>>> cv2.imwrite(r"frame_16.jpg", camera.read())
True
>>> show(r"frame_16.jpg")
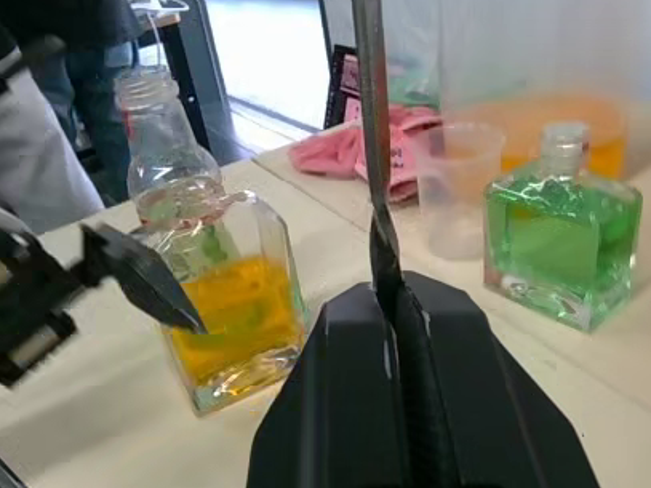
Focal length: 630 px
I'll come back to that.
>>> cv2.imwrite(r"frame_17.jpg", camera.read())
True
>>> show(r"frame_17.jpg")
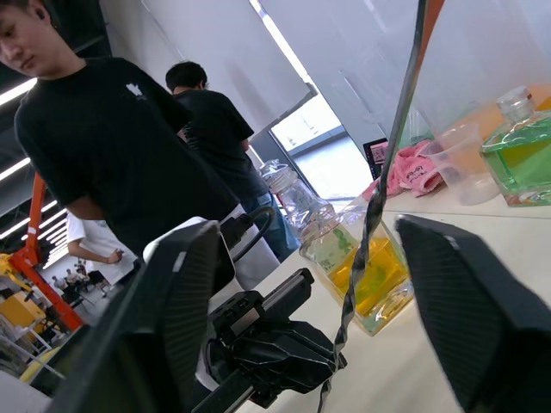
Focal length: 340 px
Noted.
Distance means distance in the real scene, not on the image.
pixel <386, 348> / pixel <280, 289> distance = 0.179m
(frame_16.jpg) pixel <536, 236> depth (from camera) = 0.420m
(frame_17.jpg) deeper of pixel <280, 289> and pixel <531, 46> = Pixel <531, 46>
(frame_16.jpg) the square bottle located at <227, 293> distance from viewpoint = 0.375m
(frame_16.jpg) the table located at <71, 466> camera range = 0.376m
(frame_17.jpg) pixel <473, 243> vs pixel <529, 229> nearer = Pixel <473, 243>
